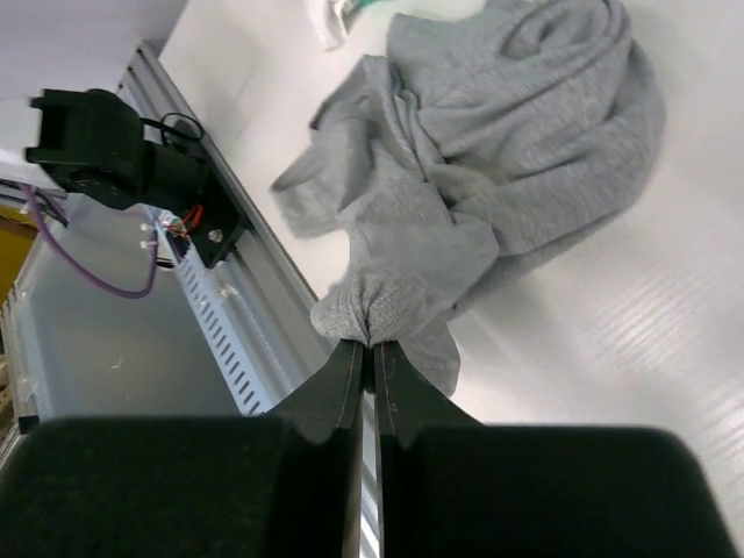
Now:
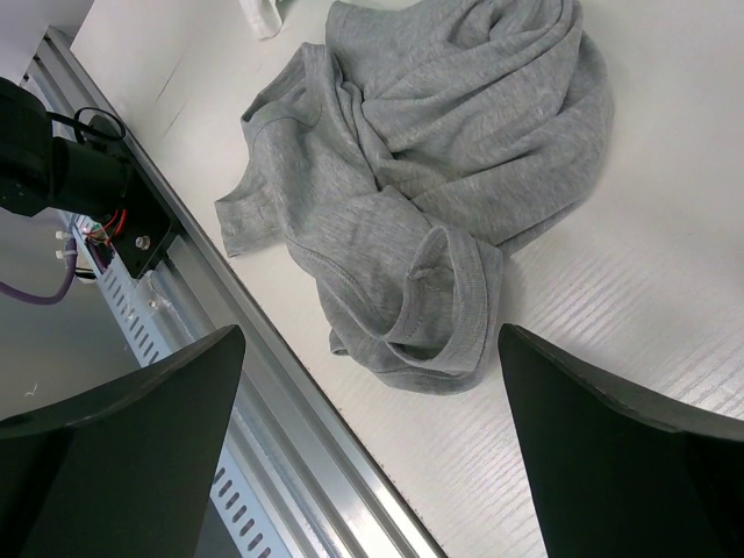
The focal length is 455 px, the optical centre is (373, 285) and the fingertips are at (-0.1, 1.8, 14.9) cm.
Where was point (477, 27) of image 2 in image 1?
[528, 39]
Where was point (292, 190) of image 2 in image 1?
[350, 184]
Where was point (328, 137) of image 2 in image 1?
[387, 142]
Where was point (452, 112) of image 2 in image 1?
[501, 120]
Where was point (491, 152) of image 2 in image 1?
[537, 159]
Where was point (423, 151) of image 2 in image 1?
[474, 157]
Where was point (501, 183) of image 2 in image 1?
[546, 188]
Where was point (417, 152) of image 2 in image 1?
[469, 158]
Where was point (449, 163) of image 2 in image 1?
[498, 168]
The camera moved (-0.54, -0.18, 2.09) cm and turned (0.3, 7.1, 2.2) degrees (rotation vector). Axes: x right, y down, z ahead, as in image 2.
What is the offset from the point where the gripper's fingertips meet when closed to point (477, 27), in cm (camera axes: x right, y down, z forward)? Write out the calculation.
Match in image 1: (528, 39)
Lens distortion: small
With the camera's turn undone = (528, 39) rotated by (-0.3, -7.1, -2.2) degrees = (458, 45)
Shift in x = 458 - 477 = -19 px
Pixels from centre = 458 - 373 = 85 px
Depth = (focal length * move right - pixels from centre * move ahead) / shift = (455 * (-0.54) - 85 * 2.09) / (-19) = (-245.7 - 177.65) / (-19) = -423.35 / (-19) = 22.3 cm
Right of the camera ≈ 5.2 cm
Down from the camera ≈ -12.8 cm
Offset = (right, down, depth) - fingertips = (5.2, -12.8, 22.3) - (-0.1, 1.8, 14.9) = (5.3, -14.6, 7.4) cm
Would the fingertips close on that exact spot? no
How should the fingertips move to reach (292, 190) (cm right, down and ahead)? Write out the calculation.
Match in image 1: (350, 184)
Lens distortion: small
With the camera's turn undone = (350, 184) rotated by (-0.3, -7.1, -2.2) degrees = (289, 187)
Shift in x = 289 - 292 = -3 px, too small to triangulate
Estimated depth ≈ 26.0 cm
Right of the camera = (x - centre x) * depth / focal length = (292 - 373) * 26.0 / 455 = -4.6 cm
Down from the camera = (y - centre y) * depth / focal length = (190 - 285) * 26.0 / 455 = -5.4 cm
Offset = (right, down, depth) - fingertips = (-4.6, -5.4, 26.0) - (-0.1, 1.8, 14.9) = (-4.5, -7.2, 11.1) cm
Would the fingertips close on that exact spot? no
